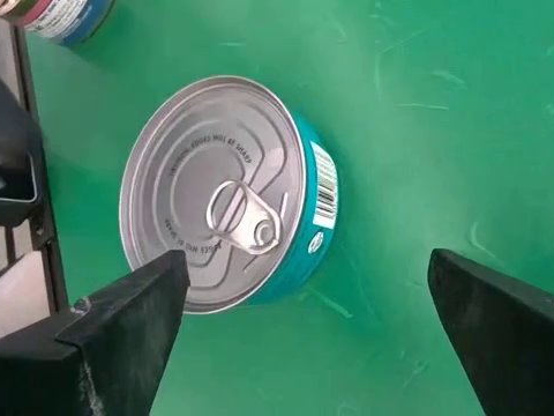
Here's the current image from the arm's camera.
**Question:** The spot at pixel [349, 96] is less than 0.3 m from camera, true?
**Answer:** Yes.

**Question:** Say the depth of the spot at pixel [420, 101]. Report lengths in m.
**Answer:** 0.135 m.

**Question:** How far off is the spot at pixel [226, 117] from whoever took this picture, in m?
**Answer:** 0.140 m.

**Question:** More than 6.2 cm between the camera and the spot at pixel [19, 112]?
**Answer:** Yes.

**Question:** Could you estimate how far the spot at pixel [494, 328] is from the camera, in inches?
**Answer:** 3.1 in.

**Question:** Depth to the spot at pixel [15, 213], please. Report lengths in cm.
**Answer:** 23.6 cm.

